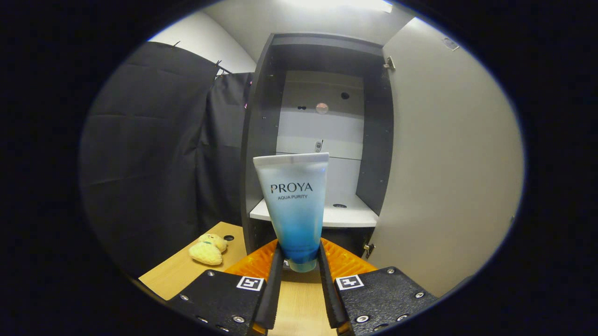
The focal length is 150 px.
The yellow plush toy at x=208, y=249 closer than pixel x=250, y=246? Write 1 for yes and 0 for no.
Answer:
0
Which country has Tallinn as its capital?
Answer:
Estonia
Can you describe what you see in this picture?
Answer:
My gripper is holding a blue and white PROYA tube in front of an open grey cabinet, with a yellow plush-looking item on a wooden surface to the left and black curtains behind it.
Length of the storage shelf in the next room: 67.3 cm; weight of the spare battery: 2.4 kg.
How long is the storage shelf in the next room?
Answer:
The storage shelf in the next room is 67.3 cm long.
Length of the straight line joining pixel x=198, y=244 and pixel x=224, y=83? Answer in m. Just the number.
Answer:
1.289
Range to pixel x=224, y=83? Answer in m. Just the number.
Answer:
0.922
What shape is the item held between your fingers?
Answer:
It is a squeeze tube that is wide and flat at the top and narrows toward the bottom.
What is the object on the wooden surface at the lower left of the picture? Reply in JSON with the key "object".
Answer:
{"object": "yellow plush toy"}
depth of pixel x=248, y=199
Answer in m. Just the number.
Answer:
0.337
